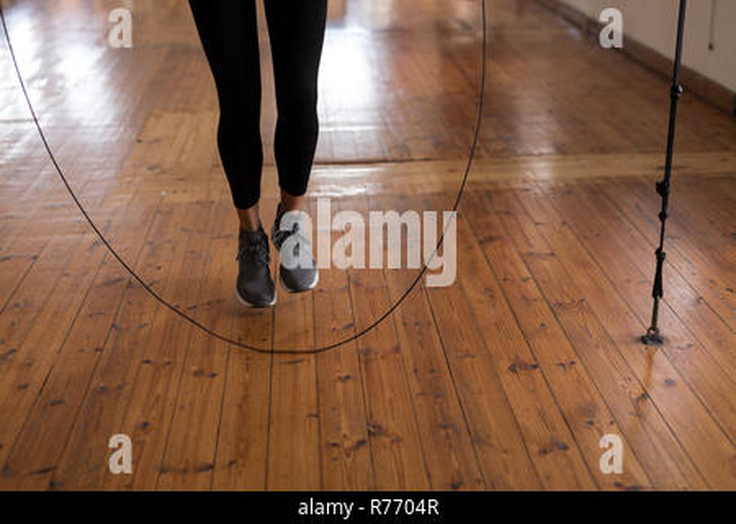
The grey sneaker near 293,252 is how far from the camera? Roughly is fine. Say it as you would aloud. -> Three hundred nine centimetres
